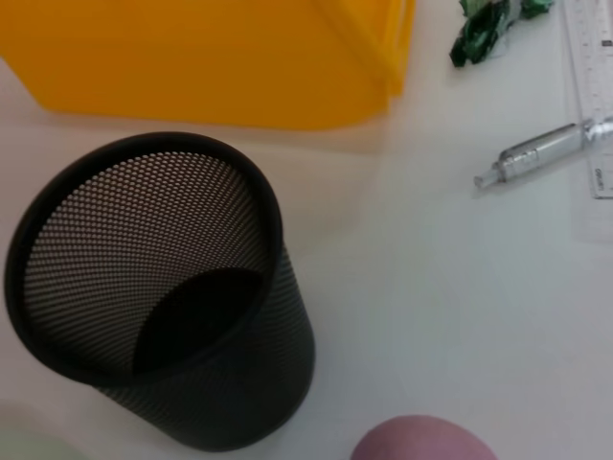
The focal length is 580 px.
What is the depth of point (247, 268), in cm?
26.8
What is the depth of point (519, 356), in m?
0.25
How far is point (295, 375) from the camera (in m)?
0.22
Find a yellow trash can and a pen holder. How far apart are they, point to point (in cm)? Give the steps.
Yellow trash can: pixel (294, 64), depth ≈ 27.0 cm
Pen holder: pixel (151, 287), depth ≈ 25.1 cm
Difference across the image ≈ 11.8 cm
Depth difference = 27.0 − 25.1 = 1.9 cm
Total distance = √(difference across the image² + depth difference²) = √(11.8² + 1.9²) = 12.0 cm
